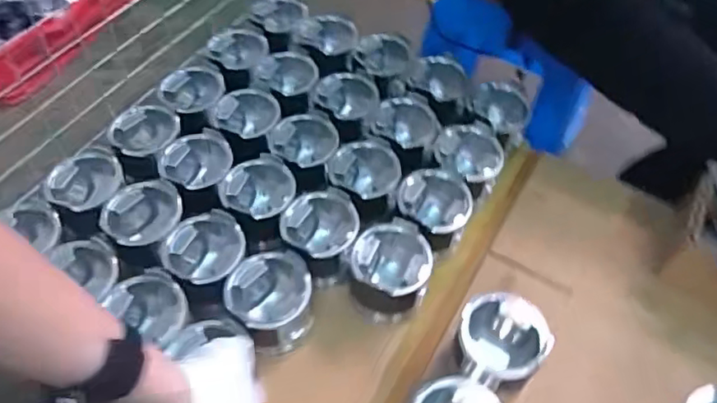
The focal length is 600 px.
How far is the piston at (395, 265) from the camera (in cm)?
75.0
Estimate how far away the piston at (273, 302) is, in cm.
72.0
